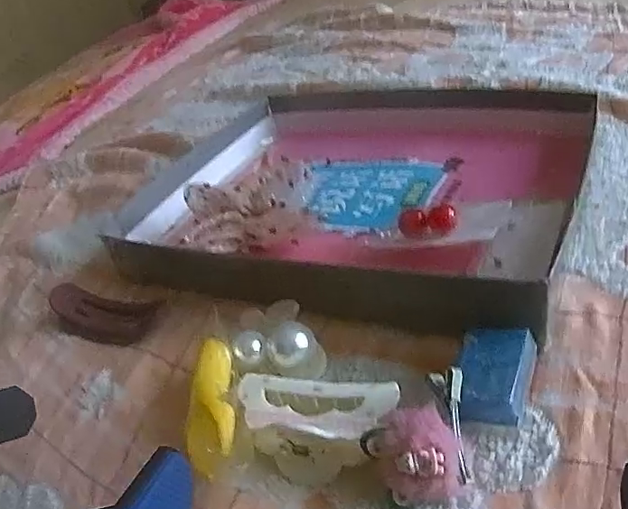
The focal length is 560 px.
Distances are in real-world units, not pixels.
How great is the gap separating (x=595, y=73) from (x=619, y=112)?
0.347 feet

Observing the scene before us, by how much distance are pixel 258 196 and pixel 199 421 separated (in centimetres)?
17.6

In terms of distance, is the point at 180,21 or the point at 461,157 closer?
the point at 461,157

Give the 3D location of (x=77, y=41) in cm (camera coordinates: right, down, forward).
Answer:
(-125.4, -110.7, 254.1)

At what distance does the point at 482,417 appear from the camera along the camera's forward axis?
8.28 inches

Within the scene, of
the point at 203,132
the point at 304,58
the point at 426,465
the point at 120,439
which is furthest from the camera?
the point at 304,58

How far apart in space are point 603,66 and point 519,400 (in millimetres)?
437

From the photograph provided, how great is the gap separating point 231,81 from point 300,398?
57.5cm

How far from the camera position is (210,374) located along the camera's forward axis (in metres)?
0.25

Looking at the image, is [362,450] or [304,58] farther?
[304,58]

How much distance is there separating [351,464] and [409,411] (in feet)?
0.13

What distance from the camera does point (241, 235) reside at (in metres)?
0.34

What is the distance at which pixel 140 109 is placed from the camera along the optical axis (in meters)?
0.77

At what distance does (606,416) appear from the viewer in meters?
0.20

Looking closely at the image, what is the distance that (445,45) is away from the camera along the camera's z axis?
0.63 meters

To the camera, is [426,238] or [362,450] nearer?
[362,450]

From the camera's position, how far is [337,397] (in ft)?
0.76

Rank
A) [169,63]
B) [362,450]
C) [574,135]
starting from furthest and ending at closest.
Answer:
[169,63] → [574,135] → [362,450]

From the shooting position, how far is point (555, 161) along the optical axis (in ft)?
1.17

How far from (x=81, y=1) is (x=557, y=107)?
284.9cm

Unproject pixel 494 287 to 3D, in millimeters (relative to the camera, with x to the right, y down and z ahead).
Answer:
(76, 14, 226)

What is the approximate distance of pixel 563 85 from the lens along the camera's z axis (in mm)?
449

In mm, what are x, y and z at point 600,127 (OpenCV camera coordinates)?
(221, -105, 388)
